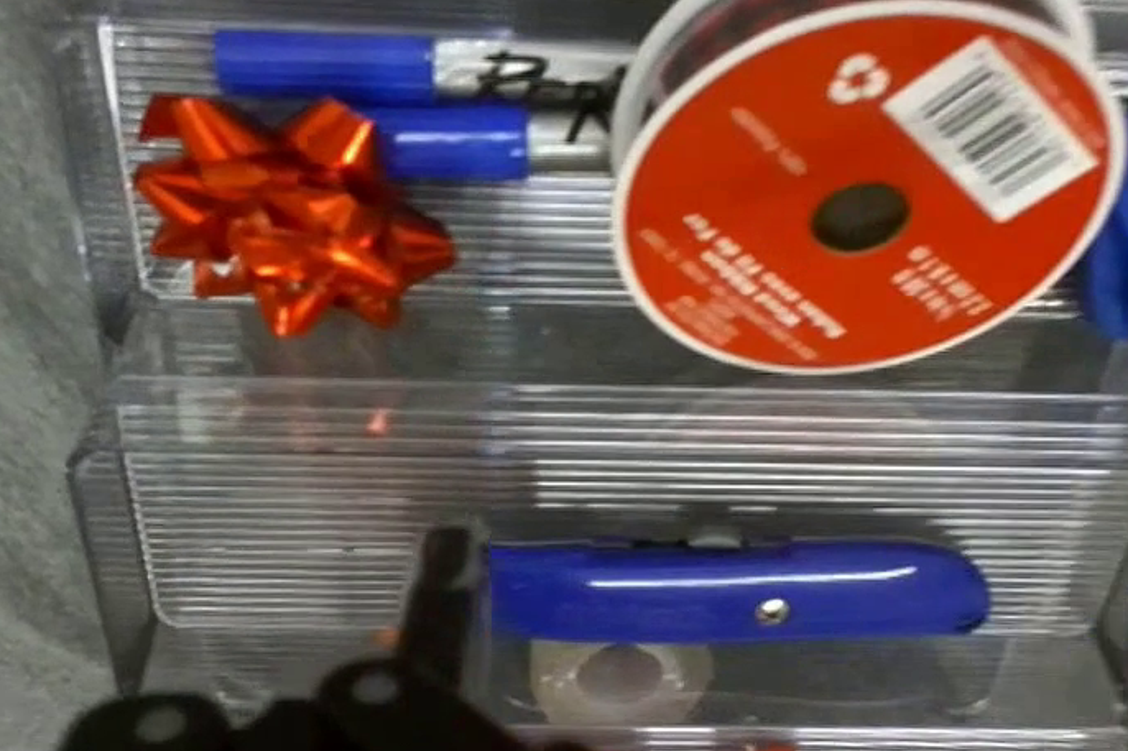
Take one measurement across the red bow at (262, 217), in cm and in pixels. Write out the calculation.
Actual size ≈ 5.8 cm
Opposite edges: (158, 213), (439, 225)
Size in the image = sqrt((439 - 158)^2 + (225 - 213)^2) = 281 px
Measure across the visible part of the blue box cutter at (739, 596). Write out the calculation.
Actual size ≈ 2.4 cm
Opposite edges: (739, 549), (740, 642)
Size in the image = sqrt((740 - 739)^2 + (642 - 549)^2) = 93 px
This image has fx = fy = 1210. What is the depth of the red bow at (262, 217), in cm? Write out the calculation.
Distance = focal length * actual size / size in the image = 1210 * 5.8 / 281 = 25.0 cm
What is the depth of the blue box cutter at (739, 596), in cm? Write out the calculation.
Distance = focal length * actual size / size in the image = 1210 * 2.4 / 93 = 31.2 cm
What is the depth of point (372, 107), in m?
0.25
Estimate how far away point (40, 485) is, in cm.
33.5
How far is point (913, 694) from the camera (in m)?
0.31
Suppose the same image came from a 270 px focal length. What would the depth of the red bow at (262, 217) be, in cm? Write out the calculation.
Distance = focal length * actual size / size in the image = 270 * 5.8 / 281 = 5.6 cm
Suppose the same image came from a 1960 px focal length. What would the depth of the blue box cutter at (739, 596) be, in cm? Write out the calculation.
Distance = focal length * actual size / size in the image = 1960 * 2.4 / 93 = 50.6 cm
